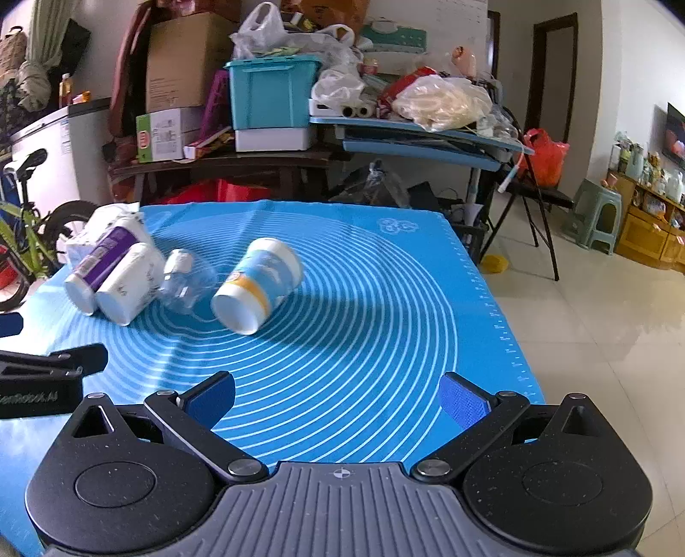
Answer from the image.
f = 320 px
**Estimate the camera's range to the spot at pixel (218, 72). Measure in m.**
0.813 m.

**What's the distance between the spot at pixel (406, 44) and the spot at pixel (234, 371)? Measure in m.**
1.451 m.

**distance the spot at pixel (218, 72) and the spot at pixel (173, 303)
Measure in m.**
0.962 m.

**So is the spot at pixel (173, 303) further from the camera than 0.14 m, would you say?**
Yes.

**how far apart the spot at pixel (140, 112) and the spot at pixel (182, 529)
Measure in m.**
1.452 m.

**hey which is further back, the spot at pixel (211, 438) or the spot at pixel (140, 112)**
The spot at pixel (140, 112).

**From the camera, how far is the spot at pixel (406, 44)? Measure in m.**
1.038 m.

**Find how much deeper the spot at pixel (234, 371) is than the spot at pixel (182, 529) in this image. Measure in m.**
0.213 m.

